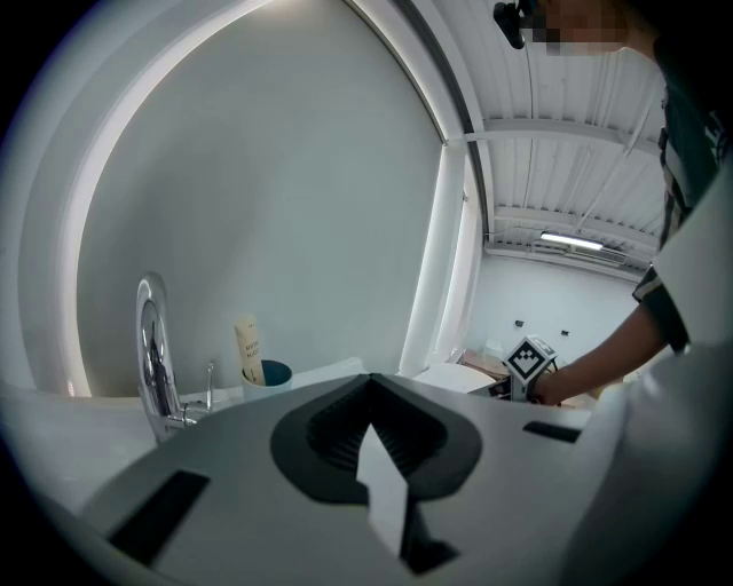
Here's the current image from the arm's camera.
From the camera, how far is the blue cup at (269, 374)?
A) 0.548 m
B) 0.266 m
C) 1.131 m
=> B) 0.266 m
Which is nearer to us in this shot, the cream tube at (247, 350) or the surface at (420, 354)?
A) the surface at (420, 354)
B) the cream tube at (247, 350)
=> B) the cream tube at (247, 350)
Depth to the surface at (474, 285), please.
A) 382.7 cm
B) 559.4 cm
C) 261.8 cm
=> C) 261.8 cm
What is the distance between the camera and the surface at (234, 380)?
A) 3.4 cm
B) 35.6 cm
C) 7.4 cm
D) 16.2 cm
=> B) 35.6 cm
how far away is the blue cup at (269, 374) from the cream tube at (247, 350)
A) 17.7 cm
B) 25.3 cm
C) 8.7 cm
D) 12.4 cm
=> C) 8.7 cm
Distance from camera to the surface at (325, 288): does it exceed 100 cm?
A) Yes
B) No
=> B) No
